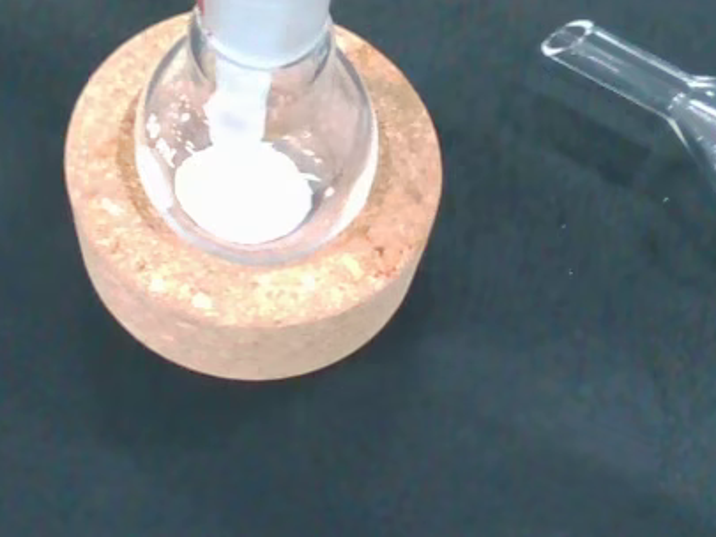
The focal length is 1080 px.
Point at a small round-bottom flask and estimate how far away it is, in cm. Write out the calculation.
Pixel: (253, 128)
Opposite edges: (137, 115), (373, 115)
Size in pixels = 373 − 137 = 236 px
Real size ≈ 4.8 cm
Distance = focal length × real size ÷ size in pixels = 1080 × 4.8 ÷ 236 = 22.0 cm
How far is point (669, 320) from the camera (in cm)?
25.7
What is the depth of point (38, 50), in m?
0.26
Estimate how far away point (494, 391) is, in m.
0.24
